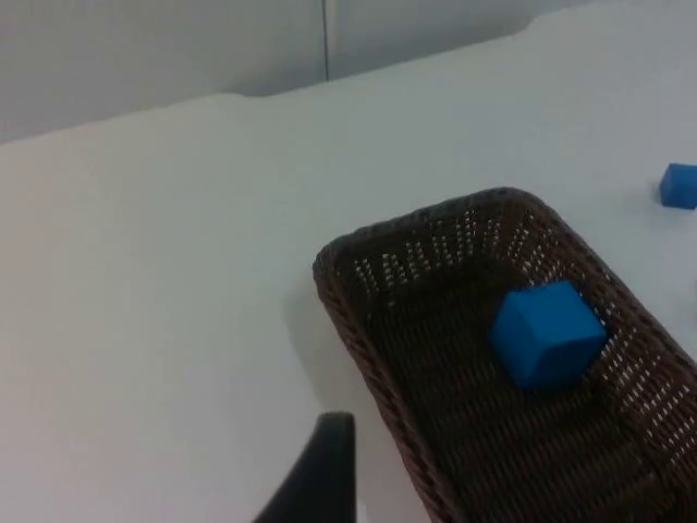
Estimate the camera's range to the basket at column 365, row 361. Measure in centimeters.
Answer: Maybe 42.8cm.
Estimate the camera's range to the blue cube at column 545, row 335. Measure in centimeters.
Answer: Maybe 44.2cm.
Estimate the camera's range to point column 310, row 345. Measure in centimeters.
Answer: Maybe 51.5cm.
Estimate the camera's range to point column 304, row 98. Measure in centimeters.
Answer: Maybe 75.4cm.
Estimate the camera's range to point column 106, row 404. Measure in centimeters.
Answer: Maybe 48.1cm.
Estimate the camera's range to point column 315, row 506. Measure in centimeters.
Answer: Maybe 11.3cm.
